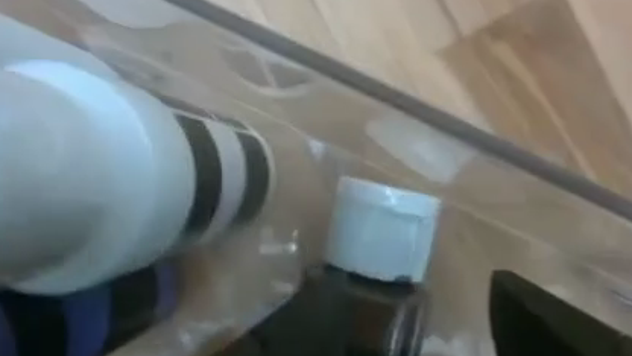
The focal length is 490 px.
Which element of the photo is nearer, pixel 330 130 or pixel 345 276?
pixel 345 276

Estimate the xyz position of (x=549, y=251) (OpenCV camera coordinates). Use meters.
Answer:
(0.069, 0.022, 0.136)

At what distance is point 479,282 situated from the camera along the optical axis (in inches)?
5.49

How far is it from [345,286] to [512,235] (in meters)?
0.064

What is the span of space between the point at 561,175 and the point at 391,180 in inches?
1.96

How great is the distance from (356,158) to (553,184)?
5.8 centimetres

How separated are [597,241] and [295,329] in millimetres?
105

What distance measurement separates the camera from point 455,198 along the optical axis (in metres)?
0.141

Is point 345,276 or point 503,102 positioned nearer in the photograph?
point 345,276

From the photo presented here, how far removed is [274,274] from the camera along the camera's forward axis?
149mm

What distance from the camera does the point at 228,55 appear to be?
151 mm

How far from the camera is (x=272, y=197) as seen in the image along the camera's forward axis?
14.9 cm

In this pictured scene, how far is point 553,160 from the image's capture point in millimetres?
136

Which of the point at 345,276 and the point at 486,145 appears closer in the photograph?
the point at 345,276

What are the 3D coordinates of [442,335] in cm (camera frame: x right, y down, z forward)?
(3.8, 4.7, 14.1)

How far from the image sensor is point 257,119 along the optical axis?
0.150 metres

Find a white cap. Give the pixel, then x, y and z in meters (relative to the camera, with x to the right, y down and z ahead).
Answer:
(380, 232), at (0.014, 0.012, 0.107)

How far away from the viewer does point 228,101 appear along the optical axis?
15.1 cm
